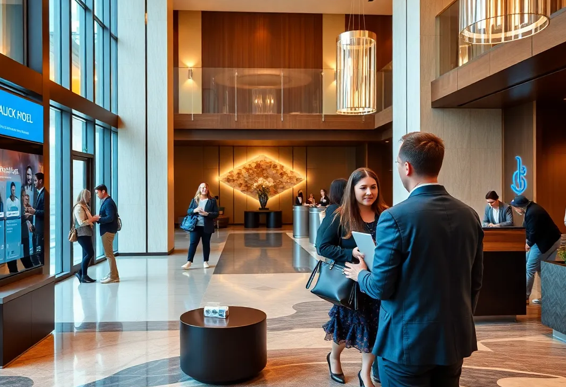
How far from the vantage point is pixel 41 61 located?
5.61 metres

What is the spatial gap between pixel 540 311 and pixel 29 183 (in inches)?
245

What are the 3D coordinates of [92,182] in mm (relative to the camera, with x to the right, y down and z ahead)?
(-4060, -244, 10187)

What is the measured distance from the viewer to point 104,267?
9682 millimetres

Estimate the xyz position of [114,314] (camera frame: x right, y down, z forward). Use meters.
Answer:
(-2.10, 1.51, 5.98)

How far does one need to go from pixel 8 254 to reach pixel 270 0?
14.8 meters

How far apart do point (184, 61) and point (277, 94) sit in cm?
526

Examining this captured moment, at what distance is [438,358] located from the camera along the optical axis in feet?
6.20

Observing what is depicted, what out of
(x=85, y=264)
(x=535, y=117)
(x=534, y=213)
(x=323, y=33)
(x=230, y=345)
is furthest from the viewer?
(x=323, y=33)

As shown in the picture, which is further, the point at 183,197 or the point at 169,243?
the point at 183,197

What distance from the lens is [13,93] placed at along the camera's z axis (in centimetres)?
479

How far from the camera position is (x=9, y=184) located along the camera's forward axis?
4.69 m

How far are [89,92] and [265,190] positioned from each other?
10.8 meters

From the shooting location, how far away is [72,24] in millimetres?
9111

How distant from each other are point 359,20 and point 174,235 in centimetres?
1075

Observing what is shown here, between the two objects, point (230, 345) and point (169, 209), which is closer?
point (230, 345)

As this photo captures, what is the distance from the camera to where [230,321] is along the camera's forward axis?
153 inches

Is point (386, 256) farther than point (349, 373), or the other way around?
point (349, 373)

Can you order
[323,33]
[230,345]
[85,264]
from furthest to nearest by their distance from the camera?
[323,33] > [85,264] > [230,345]

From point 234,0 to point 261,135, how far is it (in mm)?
5416

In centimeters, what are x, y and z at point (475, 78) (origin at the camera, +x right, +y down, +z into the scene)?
(313, -187, 795)

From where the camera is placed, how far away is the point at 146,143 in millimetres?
11389

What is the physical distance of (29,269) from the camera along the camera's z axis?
5133mm
